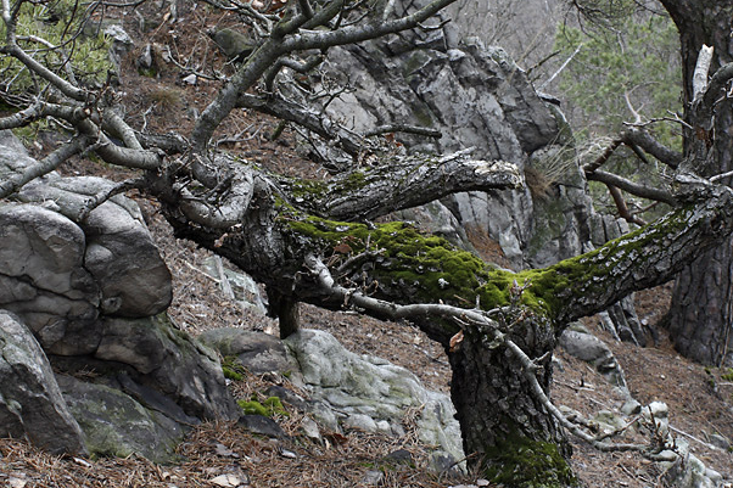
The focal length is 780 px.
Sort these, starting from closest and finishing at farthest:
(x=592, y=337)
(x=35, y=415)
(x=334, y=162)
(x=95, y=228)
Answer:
(x=35, y=415)
(x=95, y=228)
(x=334, y=162)
(x=592, y=337)

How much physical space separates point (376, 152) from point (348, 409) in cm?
170

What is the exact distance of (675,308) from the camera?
9221 mm

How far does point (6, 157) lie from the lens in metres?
4.07

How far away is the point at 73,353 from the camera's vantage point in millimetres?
3826

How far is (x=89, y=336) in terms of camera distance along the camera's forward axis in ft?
12.5

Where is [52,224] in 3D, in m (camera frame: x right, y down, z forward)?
(-1.44, -0.09, 3.63)

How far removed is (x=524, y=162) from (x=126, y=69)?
4.85m

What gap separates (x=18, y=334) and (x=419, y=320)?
5.85ft

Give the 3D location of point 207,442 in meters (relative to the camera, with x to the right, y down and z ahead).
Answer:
(-0.78, 0.98, 3.93)

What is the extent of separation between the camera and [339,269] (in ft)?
12.7

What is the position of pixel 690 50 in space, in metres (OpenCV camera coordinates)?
(3.34, -1.99, 7.80)

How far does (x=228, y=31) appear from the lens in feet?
29.1

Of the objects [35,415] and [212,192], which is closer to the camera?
[35,415]

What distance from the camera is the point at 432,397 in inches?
212

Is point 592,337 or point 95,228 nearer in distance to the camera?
point 95,228

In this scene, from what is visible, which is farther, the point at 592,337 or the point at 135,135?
the point at 592,337

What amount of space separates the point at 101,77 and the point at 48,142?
1.28m

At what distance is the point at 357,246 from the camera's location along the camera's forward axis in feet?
13.2

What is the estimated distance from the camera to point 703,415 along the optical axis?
26.1 feet

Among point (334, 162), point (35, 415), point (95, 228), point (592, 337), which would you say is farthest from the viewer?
point (592, 337)

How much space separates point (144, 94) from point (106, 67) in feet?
7.29

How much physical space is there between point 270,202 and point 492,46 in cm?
683
